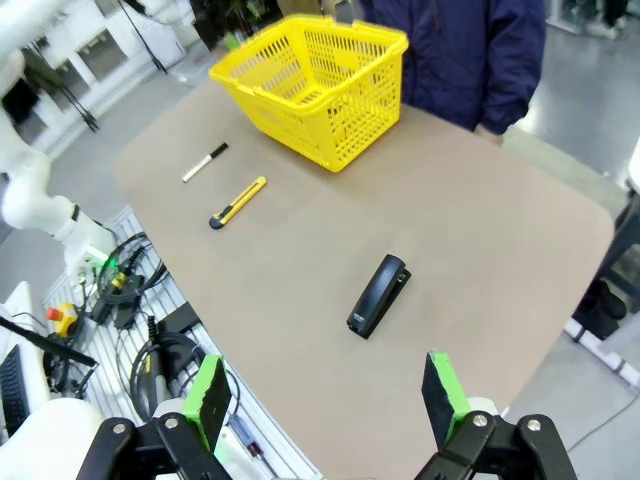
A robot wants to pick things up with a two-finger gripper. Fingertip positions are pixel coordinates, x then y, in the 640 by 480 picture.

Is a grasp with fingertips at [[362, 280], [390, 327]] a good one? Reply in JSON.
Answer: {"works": true}

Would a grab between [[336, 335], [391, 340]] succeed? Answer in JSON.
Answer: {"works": false, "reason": "slips"}

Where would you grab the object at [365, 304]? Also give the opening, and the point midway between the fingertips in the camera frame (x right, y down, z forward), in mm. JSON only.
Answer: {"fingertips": [[361, 282], [399, 312]], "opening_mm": 73, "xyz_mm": [84, 67, 504]}

